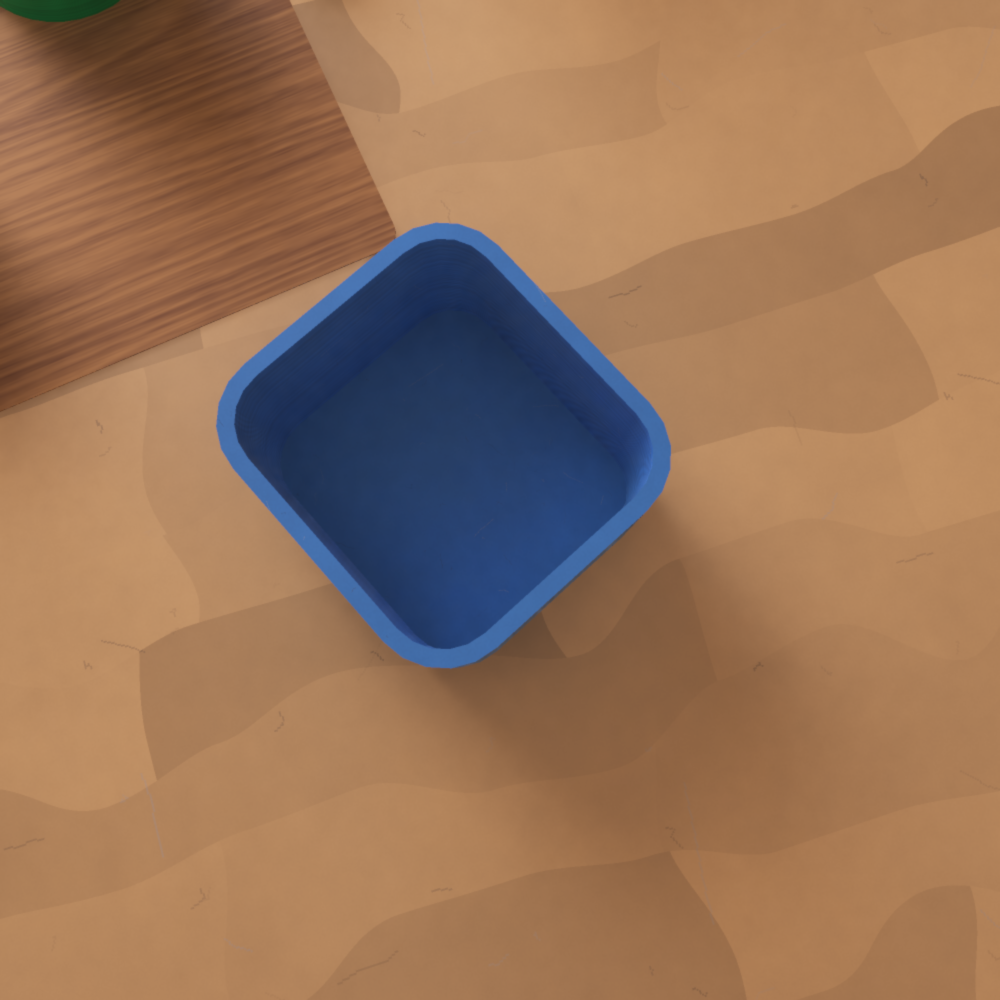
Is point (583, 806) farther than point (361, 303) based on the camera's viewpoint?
Yes

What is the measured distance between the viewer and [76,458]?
0.400 m

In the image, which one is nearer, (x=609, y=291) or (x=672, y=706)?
(x=672, y=706)

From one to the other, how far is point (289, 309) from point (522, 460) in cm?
12.4

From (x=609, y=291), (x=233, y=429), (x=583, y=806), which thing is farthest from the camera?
(x=609, y=291)

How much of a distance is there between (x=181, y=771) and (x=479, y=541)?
15.2 cm

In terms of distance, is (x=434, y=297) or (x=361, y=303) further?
(x=434, y=297)

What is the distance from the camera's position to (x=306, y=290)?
41.3cm

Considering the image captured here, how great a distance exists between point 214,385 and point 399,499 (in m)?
0.096

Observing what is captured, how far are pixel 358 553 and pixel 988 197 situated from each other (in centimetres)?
32.3

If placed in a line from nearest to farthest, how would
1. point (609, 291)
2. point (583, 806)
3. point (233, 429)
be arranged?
1. point (233, 429)
2. point (583, 806)
3. point (609, 291)

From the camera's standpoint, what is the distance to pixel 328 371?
0.376m

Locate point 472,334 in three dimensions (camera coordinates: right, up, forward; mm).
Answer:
(-12, 72, 406)

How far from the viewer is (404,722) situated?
1.249 ft

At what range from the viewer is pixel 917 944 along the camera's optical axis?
1.200ft

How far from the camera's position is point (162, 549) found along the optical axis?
39.3 cm

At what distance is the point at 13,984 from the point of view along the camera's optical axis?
0.364 m

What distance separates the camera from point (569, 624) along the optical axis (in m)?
0.387

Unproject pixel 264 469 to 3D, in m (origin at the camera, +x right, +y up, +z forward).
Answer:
(-0.089, 0.012, 0.352)

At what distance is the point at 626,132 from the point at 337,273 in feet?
0.482

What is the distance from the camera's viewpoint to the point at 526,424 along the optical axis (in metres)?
0.399

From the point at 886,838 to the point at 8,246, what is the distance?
45.1 centimetres

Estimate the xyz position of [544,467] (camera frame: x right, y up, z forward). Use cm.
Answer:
(1.9, 1.4, 39.6)
